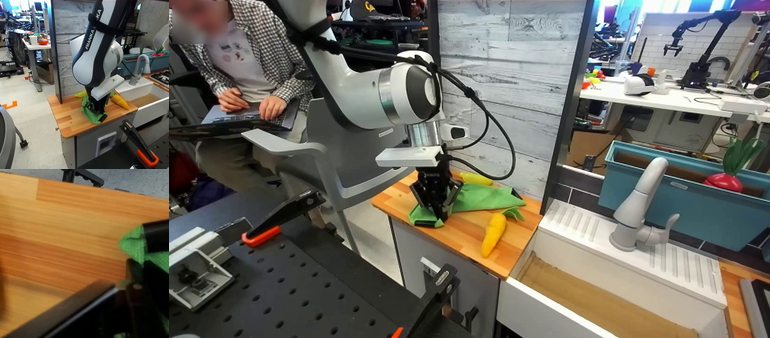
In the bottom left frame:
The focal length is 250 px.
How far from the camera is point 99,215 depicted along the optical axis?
0.575 feet

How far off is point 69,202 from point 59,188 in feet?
0.039

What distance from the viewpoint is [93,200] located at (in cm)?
17.6

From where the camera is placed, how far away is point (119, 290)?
13.2 cm

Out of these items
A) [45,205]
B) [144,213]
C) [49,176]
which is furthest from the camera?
[49,176]

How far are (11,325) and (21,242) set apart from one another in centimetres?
6.7

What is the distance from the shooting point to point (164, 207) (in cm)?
16.2

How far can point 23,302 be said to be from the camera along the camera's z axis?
0.200 meters

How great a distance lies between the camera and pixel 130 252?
165 mm

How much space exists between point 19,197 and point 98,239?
69mm

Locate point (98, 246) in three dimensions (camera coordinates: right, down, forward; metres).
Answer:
(0.010, -0.005, 0.178)

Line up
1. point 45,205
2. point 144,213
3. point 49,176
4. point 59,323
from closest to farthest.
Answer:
point 59,323 < point 144,213 < point 45,205 < point 49,176

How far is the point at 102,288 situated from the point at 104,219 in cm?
6.7

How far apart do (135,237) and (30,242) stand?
7.9 centimetres

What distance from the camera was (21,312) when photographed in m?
0.202

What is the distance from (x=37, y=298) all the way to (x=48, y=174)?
664mm

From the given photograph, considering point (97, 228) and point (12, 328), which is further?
point (12, 328)

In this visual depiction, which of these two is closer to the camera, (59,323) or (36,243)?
(59,323)

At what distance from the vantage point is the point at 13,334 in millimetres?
94

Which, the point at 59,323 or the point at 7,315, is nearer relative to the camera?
the point at 59,323

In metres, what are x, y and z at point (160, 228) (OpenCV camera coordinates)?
(0.048, -0.016, 0.156)

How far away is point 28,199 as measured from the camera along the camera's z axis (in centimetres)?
19.1

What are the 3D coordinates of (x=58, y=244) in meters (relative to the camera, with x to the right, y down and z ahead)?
(-0.019, -0.007, 0.186)
